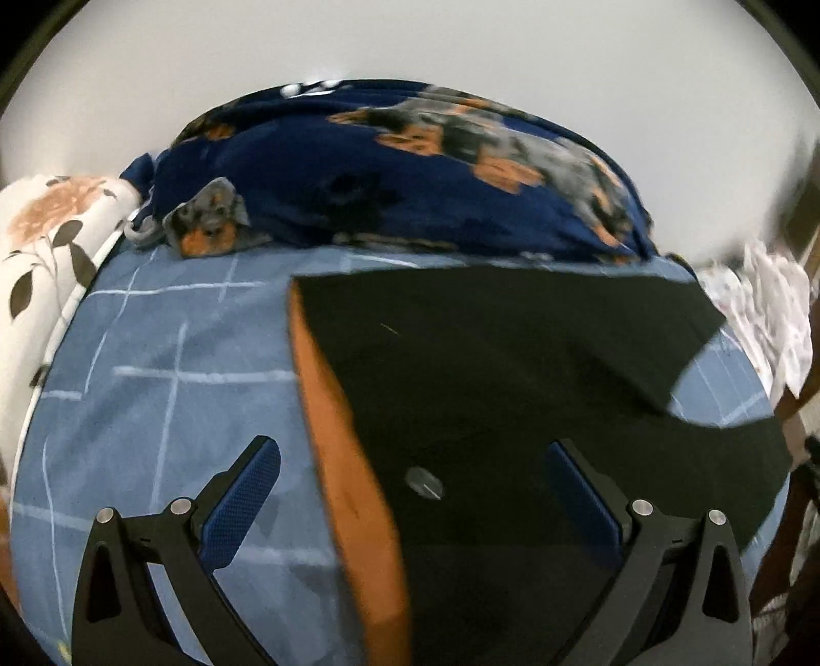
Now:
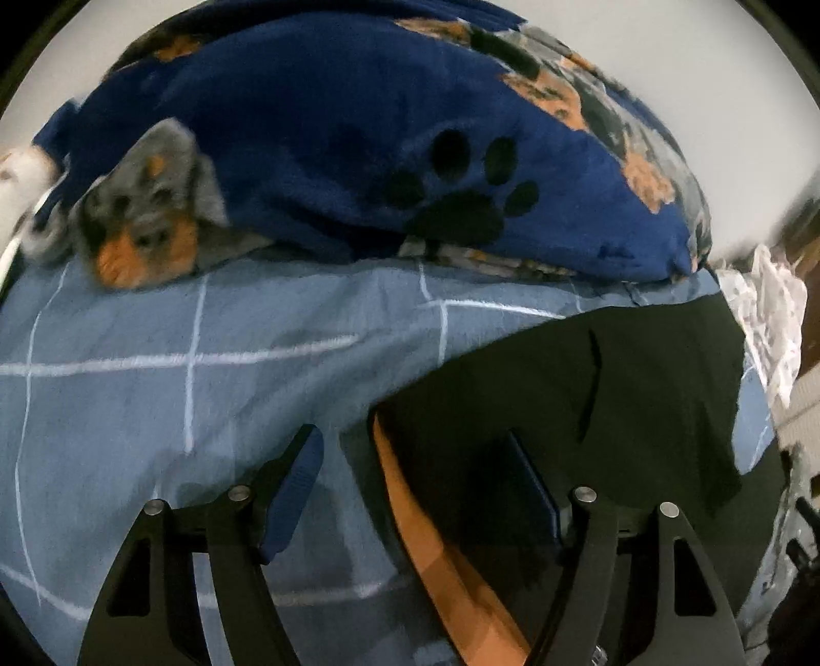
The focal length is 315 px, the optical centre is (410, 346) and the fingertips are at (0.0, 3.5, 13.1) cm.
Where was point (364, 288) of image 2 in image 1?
[312, 256]
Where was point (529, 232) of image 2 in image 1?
[403, 218]
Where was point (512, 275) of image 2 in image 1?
[407, 250]
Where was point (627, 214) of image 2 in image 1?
[481, 197]
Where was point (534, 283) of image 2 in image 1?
[424, 253]
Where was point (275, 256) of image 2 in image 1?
[274, 245]
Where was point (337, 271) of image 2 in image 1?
[303, 251]
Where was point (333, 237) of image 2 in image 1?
[296, 232]
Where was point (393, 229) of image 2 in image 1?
[325, 227]
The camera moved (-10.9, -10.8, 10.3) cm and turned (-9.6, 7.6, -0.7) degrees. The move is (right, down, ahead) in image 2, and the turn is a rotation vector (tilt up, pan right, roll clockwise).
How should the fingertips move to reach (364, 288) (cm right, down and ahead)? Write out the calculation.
Match in image 1: (312, 256)
Lens distortion: too large to triangulate
Depth by eye ≈ 14.9 cm
Right of the camera = (x - centre x) · depth / focal length = (364 - 410) · 14.9 / 315 = -2.2 cm
Down from the camera = (y - centre y) · depth / focal length = (288 - 346) · 14.9 / 315 = -2.7 cm
Offset = (right, down, depth) - fingertips = (-2.2, -2.7, 14.9) - (0.0, 3.5, 13.1) = (-2.2, -6.2, 1.8) cm
Between the fingers? no
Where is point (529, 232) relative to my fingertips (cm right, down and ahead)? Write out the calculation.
Match in image 1: (403, 218)
Lens distortion: too large to triangulate
Depth by eye ≈ 15.8 cm
Right of the camera ≈ 6.6 cm
Down from the camera ≈ -6.3 cm
Offset = (right, down, depth) - fingertips = (6.6, -6.3, 15.8) - (0.0, 3.5, 13.1) = (6.6, -9.8, 2.7) cm
Between the fingers? no
